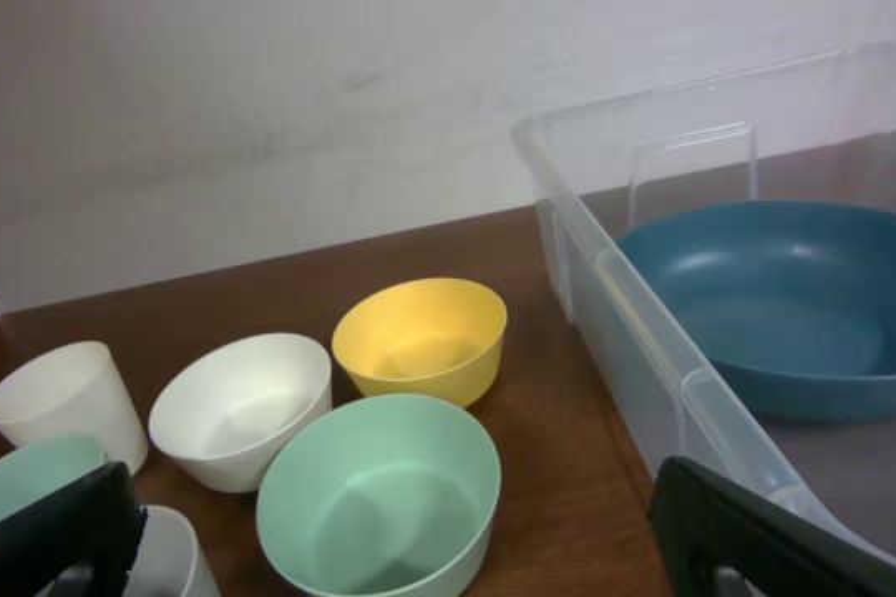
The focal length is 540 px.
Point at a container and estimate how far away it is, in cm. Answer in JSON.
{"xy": [803, 130], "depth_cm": 41.0}
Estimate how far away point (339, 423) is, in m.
0.304
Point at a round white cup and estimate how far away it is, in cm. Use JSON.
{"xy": [246, 397], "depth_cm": 39.3}
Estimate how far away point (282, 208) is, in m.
0.618
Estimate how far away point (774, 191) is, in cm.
43.4
